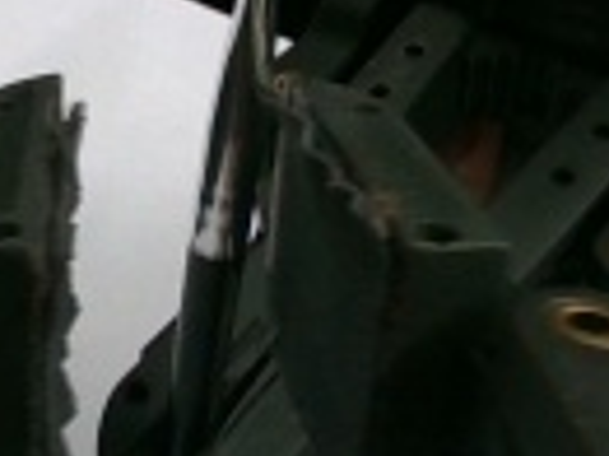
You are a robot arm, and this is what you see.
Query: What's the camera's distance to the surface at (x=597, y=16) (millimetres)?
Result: Approx. 159 mm
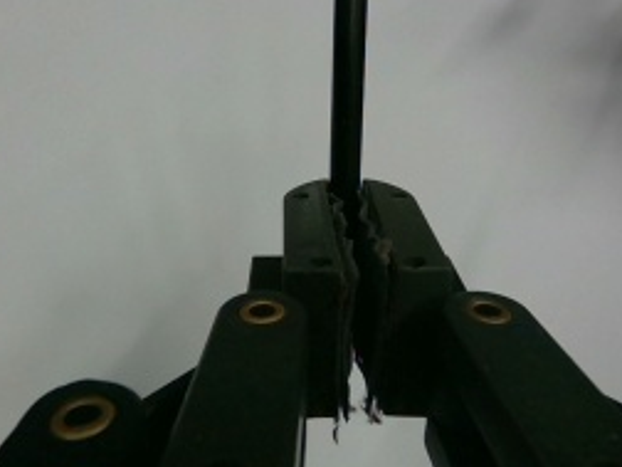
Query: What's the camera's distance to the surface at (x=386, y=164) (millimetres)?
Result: Approx. 254 mm
